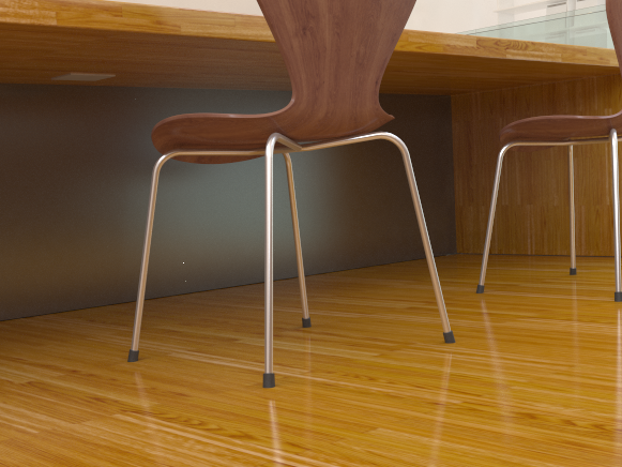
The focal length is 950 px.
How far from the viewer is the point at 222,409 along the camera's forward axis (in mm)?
1221

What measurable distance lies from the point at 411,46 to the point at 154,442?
1.31 metres

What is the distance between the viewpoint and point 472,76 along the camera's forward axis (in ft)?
9.06

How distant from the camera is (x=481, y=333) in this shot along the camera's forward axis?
170 cm

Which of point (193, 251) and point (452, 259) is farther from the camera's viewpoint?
point (452, 259)

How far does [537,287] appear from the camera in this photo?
231cm

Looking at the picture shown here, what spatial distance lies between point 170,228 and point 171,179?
0.44ft

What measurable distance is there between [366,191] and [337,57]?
1631 millimetres

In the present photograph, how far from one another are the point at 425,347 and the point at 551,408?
18.2 inches

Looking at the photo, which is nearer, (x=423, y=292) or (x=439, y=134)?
(x=423, y=292)

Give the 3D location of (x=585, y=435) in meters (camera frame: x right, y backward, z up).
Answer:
(0.29, -1.02, -0.22)

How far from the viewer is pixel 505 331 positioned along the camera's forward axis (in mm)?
1706

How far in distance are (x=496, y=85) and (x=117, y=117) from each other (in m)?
1.27

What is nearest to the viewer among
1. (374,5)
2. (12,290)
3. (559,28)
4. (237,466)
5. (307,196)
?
(237,466)

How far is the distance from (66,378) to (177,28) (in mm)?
649

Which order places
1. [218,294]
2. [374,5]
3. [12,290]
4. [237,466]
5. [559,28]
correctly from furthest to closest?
[559,28], [218,294], [12,290], [374,5], [237,466]

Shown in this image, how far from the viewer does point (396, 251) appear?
3188 mm

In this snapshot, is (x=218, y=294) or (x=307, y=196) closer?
(x=218, y=294)

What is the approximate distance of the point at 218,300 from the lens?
7.92 feet

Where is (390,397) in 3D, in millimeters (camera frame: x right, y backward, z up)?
(104, -1238, -216)

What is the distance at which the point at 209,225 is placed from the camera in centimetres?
265

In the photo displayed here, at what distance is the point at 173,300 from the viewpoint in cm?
247

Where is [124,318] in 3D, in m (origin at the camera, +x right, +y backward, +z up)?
(-0.43, -2.16, -0.20)
